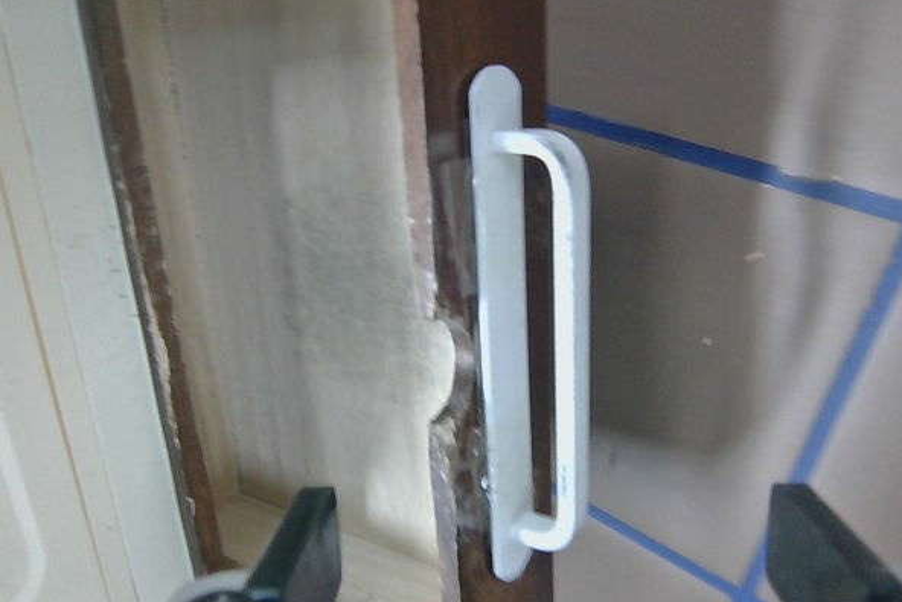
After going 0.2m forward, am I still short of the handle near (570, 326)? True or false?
false
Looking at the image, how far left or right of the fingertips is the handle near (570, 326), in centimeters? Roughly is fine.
My estimate is 1cm to the right.
